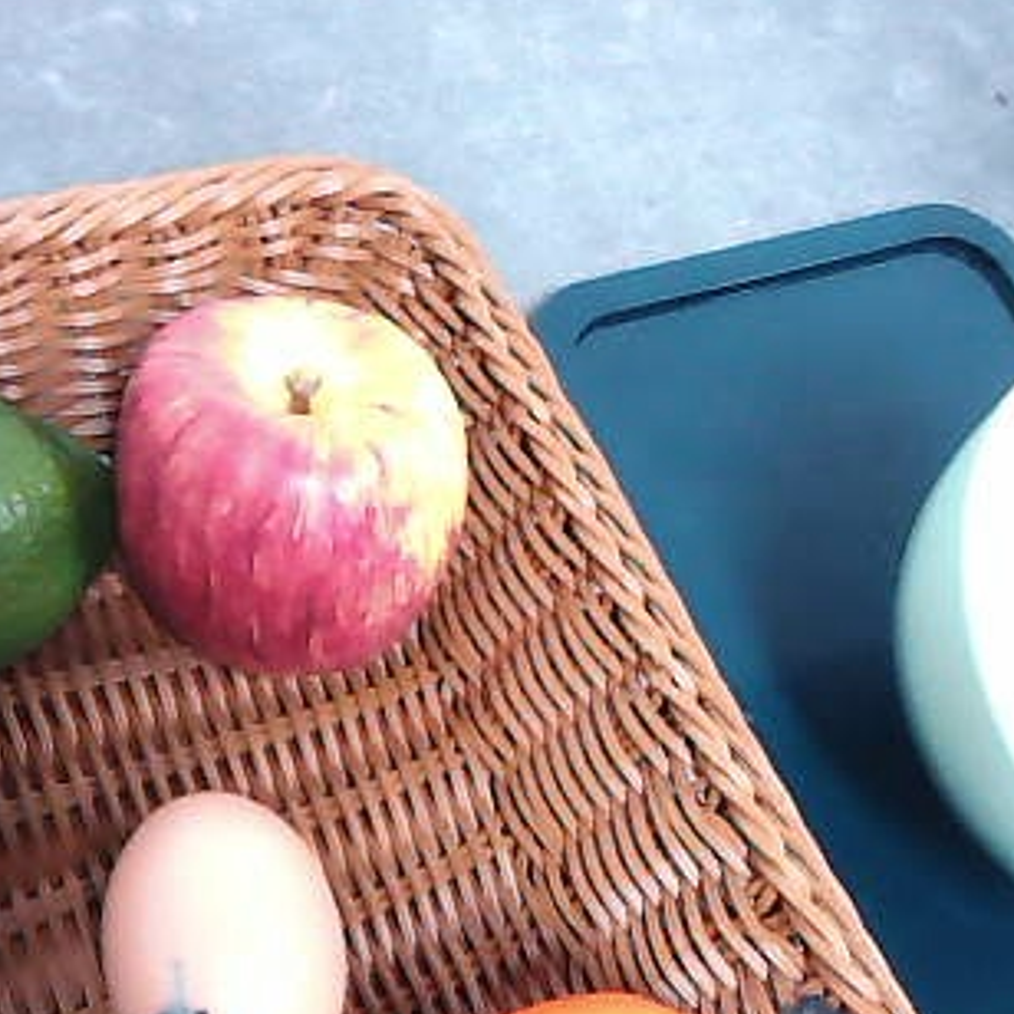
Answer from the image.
(1) Does moving the tray seen at (781, 393) to the image centre require decreasing its x-coordinate?
Solution: Yes
(2) Should a planner that only sees the left half of the picture be able to grasp the tray seen at (781, 393)?
Solution: No
(3) If you crop this photo from the top edge downward, is the egg seen at (218, 903) the last of the two to be cut away, compared with the apple seen at (291, 436)?
Solution: Yes
